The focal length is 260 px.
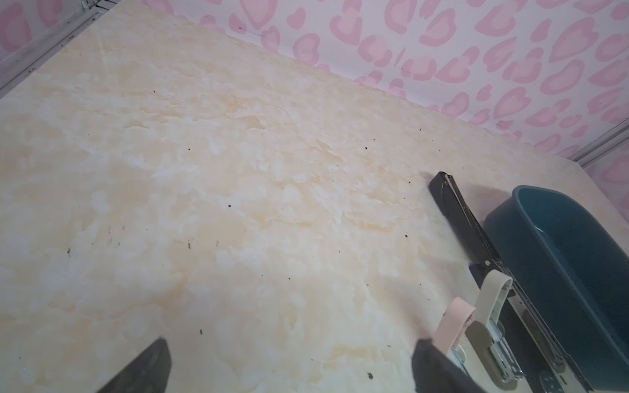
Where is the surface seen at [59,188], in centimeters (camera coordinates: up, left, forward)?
(0.8, 24.2, 21.9)

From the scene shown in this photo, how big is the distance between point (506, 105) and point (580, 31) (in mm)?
152

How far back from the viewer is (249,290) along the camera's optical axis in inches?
9.25

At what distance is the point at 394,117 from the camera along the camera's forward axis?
53.6 centimetres

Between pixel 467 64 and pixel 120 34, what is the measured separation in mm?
660

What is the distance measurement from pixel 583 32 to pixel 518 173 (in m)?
0.264

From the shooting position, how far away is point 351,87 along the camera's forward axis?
0.546m

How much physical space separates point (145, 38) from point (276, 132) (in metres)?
0.261

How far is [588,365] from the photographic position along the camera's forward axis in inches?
11.46

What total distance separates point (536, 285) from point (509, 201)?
107 mm

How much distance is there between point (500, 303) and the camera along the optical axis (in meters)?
0.289

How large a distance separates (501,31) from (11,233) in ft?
2.571

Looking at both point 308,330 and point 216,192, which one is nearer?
point 308,330

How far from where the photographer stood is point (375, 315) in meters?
0.271

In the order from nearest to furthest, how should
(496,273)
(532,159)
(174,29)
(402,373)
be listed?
(402,373), (496,273), (174,29), (532,159)

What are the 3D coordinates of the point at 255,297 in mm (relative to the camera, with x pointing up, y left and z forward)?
(-89, 57, 233)

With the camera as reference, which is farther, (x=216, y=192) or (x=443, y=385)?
(x=216, y=192)

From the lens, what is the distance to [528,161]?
2.124ft

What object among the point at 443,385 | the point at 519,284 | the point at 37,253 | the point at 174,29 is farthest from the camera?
the point at 174,29

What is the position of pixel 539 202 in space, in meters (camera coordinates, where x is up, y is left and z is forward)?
(-0.011, -0.353, 0.445)

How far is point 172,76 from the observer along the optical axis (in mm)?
367

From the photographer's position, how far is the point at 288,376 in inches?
8.17
